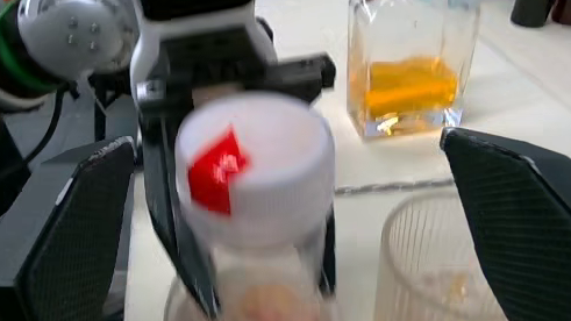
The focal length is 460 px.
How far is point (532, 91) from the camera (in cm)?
43.4
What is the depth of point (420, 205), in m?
0.218
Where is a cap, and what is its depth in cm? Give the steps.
Pixel: (254, 151)
Edge pixels: (176, 170), (334, 170)
Apparent size = 334 - 176 = 158 px
Actual size ≈ 3.3 cm
Depth = focal length · actual size / apparent size = 460 · 3.3 / 158 = 9.6 cm
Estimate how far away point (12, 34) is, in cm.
25.2
